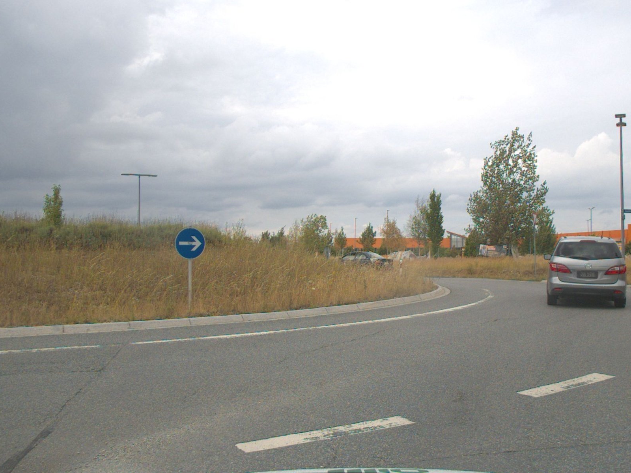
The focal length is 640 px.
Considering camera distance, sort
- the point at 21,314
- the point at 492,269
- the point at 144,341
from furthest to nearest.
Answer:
the point at 492,269 > the point at 21,314 > the point at 144,341

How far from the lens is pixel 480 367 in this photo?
23.8 feet

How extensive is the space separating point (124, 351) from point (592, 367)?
5.83m

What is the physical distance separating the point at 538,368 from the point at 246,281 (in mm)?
9314

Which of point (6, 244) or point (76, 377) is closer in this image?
point (76, 377)

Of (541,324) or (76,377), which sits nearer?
(76,377)

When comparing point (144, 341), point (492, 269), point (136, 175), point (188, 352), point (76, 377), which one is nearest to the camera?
point (76, 377)

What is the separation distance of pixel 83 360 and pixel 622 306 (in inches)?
460

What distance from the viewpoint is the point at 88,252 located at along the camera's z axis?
56.4 ft

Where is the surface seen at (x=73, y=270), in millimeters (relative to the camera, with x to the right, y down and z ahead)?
(-5468, 735, 14707)

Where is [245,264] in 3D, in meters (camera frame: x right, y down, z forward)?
(-1.78, 0.67, 16.25)

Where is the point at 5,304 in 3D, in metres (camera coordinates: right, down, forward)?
(-5.81, 1.21, 12.24)

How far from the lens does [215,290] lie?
47.5 feet

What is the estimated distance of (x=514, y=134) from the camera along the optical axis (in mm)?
51361

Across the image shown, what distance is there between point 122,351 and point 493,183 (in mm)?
47284

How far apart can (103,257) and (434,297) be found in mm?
8477

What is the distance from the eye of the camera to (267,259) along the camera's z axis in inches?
777

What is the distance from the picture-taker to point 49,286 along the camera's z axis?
1312 centimetres

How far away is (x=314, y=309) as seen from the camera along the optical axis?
41.7 feet

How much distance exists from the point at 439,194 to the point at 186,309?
4963 centimetres

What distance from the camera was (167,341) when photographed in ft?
30.3

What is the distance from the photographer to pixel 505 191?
5081 centimetres

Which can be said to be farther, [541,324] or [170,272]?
[170,272]
